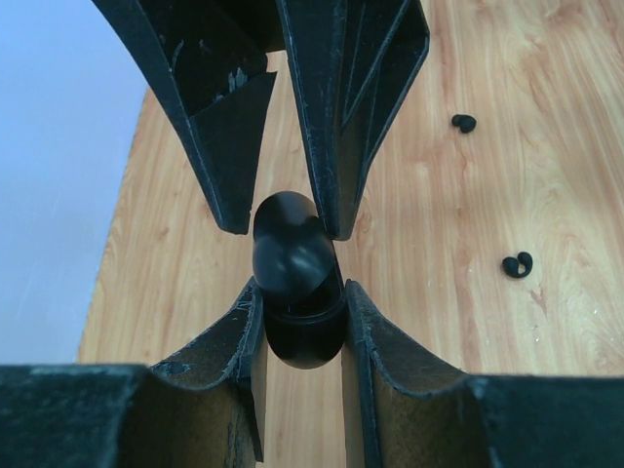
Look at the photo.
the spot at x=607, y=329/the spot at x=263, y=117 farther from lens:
the spot at x=607, y=329
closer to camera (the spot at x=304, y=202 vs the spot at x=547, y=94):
the spot at x=304, y=202
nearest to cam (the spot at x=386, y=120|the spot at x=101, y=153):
the spot at x=386, y=120
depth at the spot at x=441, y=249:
42.0 cm
